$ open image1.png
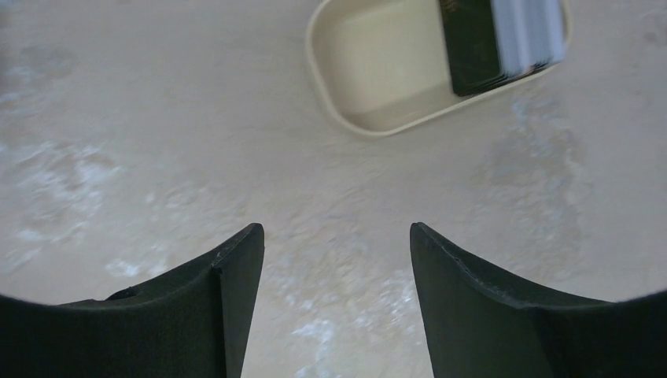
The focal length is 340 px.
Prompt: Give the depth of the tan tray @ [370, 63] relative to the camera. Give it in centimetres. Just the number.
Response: 27.5

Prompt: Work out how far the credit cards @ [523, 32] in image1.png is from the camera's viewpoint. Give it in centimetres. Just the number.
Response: 22.7

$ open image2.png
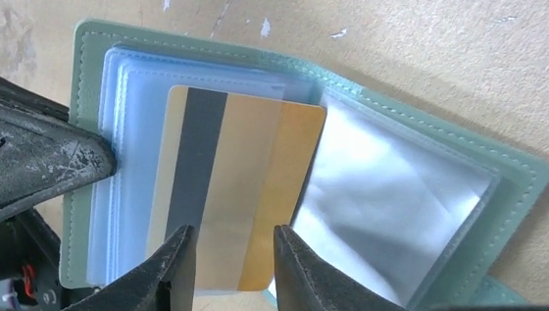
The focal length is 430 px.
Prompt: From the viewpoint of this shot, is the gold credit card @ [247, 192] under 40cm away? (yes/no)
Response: Yes

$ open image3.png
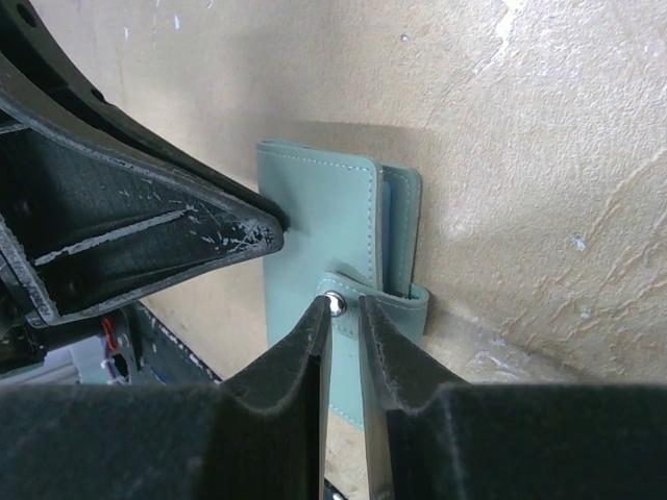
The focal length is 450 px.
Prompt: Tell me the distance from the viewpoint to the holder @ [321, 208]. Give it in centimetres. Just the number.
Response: 16.1

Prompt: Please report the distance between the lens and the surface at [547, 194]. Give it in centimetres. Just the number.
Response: 11.8

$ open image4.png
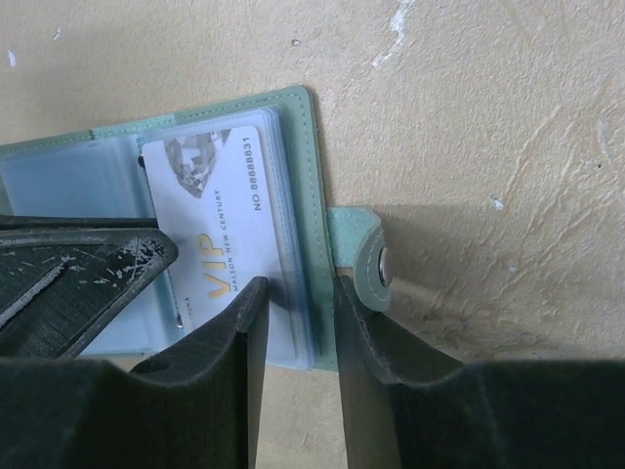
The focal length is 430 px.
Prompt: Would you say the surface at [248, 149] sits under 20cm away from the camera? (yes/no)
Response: Yes

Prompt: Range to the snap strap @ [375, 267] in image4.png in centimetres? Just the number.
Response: 13.7

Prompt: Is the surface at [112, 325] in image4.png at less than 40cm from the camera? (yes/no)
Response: Yes

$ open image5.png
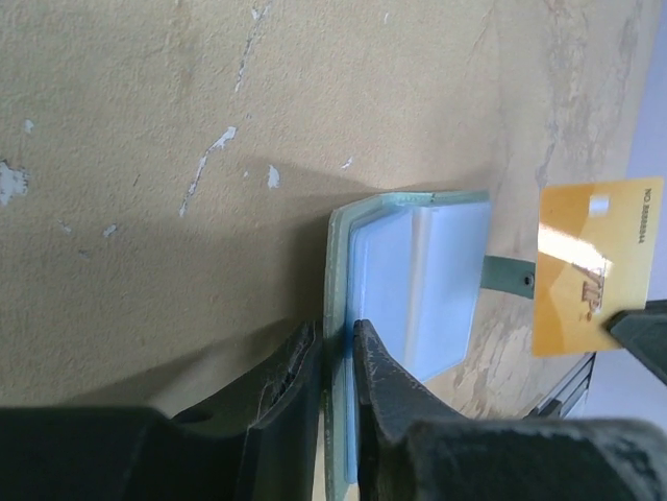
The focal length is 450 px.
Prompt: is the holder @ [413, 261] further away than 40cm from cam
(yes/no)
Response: No

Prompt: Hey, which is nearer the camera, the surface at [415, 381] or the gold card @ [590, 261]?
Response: surface at [415, 381]

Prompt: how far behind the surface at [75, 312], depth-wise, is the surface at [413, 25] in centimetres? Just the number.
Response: 7.3

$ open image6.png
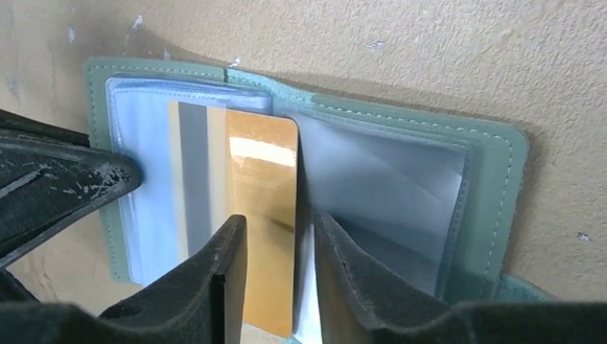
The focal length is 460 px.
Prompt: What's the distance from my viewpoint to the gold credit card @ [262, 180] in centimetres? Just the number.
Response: 15.2

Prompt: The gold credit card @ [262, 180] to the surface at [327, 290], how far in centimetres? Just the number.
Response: 5.4

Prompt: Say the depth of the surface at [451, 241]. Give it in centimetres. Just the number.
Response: 12.8

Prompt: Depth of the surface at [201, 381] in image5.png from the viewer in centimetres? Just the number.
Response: 14.5

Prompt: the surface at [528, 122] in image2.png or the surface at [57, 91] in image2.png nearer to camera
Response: surface at [528, 122] in image2.png

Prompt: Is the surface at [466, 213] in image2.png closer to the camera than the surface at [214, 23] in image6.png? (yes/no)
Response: Yes

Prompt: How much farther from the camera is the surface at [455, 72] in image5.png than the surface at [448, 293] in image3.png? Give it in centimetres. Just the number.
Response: 6.6

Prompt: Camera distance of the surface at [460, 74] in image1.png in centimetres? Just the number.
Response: 26.5

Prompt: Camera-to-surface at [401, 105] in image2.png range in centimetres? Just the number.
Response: 14.5

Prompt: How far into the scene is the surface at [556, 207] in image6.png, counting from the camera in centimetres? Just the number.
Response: 11.2

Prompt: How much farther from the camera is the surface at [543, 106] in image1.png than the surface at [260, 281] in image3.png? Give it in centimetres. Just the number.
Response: 4.7

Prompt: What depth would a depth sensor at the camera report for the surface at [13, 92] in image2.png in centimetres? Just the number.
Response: 13.6

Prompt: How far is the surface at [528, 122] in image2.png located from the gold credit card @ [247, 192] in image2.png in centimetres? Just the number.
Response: 9.0

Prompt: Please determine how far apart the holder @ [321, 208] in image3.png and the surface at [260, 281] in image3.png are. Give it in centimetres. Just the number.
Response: 9.7

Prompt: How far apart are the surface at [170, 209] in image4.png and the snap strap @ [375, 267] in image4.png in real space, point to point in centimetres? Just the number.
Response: 8.1

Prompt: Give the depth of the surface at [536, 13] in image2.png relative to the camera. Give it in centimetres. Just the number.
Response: 12.7

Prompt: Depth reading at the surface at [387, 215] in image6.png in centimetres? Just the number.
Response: 13.7

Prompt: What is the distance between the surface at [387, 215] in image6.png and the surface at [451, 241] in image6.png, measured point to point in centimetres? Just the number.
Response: 2.0

